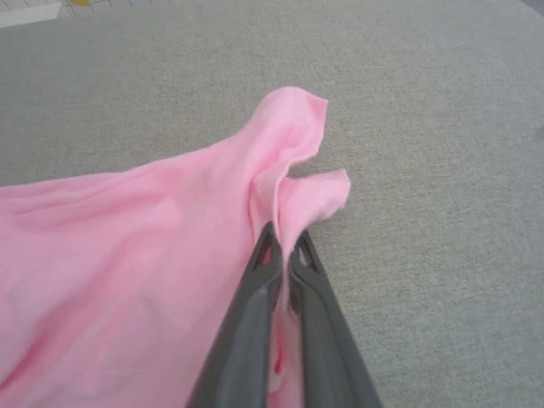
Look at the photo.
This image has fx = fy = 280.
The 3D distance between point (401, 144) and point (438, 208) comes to 5.0 cm.
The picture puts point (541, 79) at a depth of 22.8 cm.
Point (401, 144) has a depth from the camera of 19.0 cm.
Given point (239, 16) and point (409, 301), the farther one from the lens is point (239, 16).
